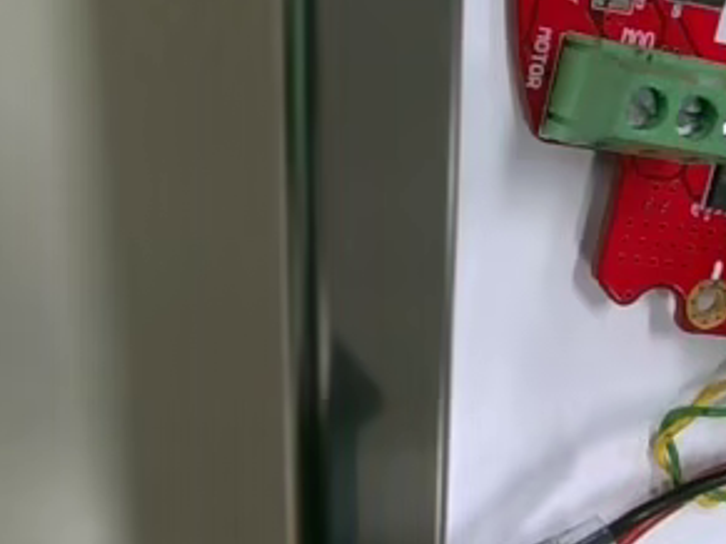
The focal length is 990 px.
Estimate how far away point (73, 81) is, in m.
0.10
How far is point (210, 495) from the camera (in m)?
0.12
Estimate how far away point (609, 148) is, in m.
0.12
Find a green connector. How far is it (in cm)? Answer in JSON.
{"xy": [592, 93], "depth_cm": 11.9}
